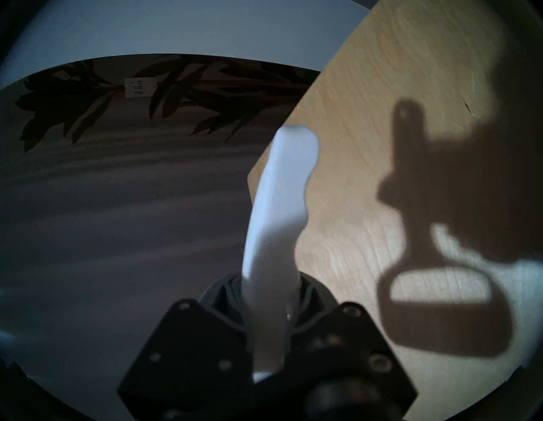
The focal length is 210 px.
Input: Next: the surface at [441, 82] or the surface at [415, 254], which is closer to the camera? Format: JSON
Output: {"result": "surface at [441, 82]"}
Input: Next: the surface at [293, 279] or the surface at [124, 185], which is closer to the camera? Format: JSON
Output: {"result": "surface at [293, 279]"}
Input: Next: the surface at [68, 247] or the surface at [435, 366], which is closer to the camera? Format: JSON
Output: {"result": "surface at [435, 366]"}
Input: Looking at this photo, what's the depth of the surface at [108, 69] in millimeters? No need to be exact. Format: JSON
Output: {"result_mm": 639}
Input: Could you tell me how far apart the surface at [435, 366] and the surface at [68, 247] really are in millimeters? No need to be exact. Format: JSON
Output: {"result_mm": 1141}
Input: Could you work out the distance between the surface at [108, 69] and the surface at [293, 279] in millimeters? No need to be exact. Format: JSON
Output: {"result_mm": 1002}
